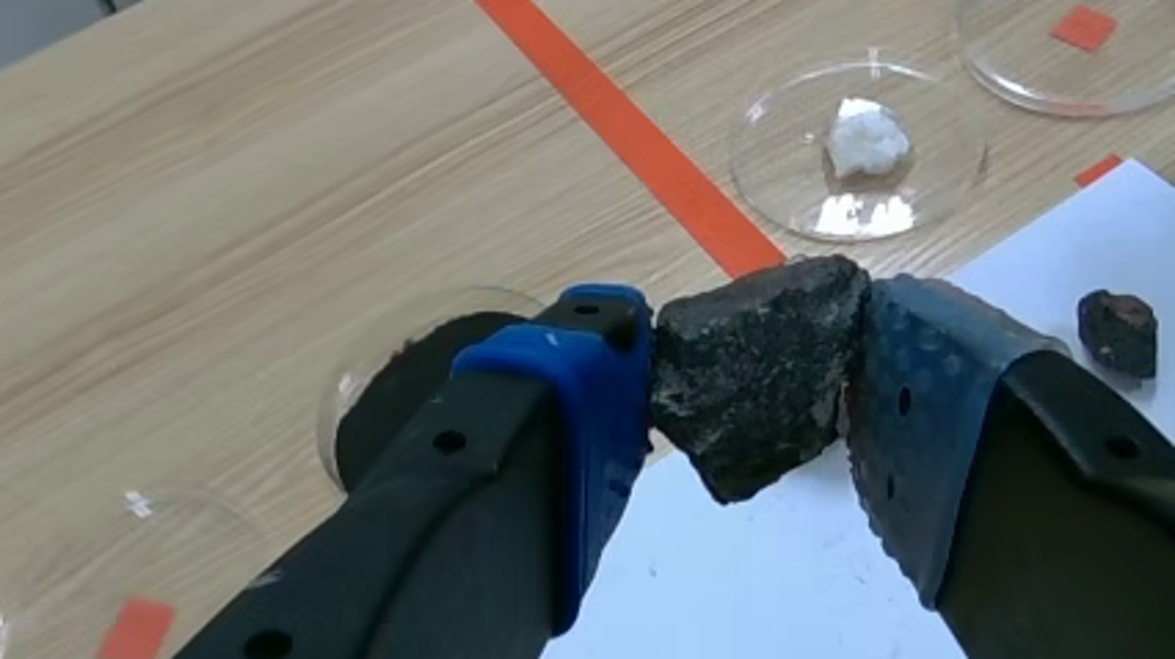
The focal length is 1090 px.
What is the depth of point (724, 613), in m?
0.300
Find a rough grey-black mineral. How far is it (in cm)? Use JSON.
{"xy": [751, 357], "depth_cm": 13.0}
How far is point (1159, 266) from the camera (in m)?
0.345
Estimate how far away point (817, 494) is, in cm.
31.7
